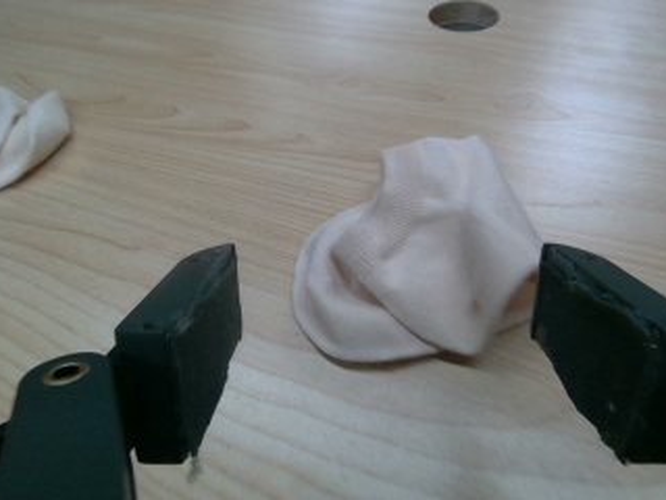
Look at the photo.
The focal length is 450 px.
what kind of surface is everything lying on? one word table
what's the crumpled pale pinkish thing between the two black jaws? a sock
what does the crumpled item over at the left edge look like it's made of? it looks like it's made of soft, light-coloured fabric.
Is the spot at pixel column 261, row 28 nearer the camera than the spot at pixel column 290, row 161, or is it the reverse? spot at pixel column 290, row 161
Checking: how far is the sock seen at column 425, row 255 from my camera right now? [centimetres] 16.4
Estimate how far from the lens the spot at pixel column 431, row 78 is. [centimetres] 27.3
